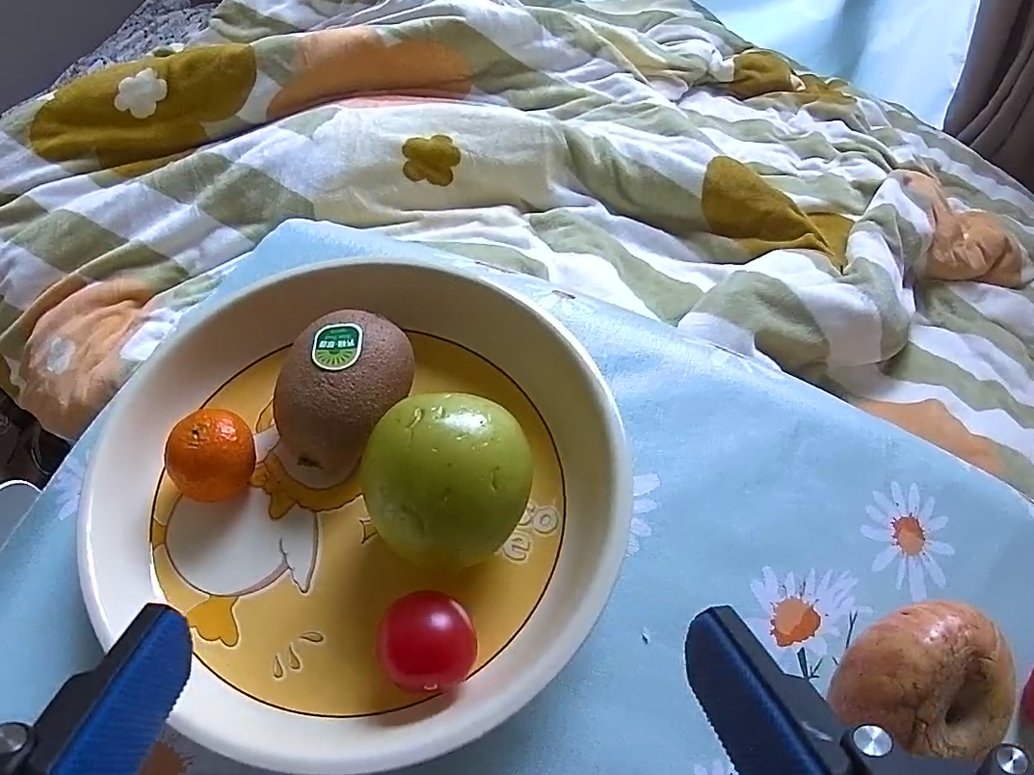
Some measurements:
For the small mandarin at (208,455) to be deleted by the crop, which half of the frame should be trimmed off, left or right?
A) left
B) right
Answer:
A
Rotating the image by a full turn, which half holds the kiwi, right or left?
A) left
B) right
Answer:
A
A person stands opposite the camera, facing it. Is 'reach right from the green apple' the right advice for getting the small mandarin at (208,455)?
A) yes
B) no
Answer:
A
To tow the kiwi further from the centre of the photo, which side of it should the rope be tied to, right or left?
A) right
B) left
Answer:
B
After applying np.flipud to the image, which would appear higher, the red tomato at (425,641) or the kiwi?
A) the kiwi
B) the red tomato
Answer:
B
